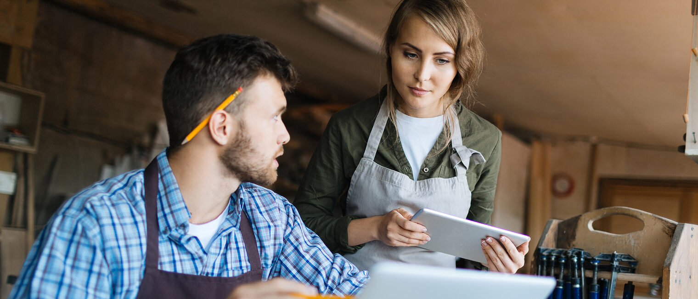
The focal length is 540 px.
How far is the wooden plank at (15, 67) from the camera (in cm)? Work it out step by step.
Endpoints: (18, 46), (13, 84)
Physical size ~ 27.4 cm
Size in pixels = sqrt((18 - 13)**2 + (84 - 46)**2) = 38 px
Distance from the camera = focal length * physical size / size in pixels = 540 * 27.4 / 38 = 389.4 cm
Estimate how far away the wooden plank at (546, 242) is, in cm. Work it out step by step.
Endpoints: (560, 219), (529, 273)
Physical size ~ 25.1 cm
Size in pixels = sqrt((560 - 529)**2 + (273 - 219)**2) = 62 px
Distance from the camera = focal length * physical size / size in pixels = 540 * 25.1 / 62 = 218.6 cm
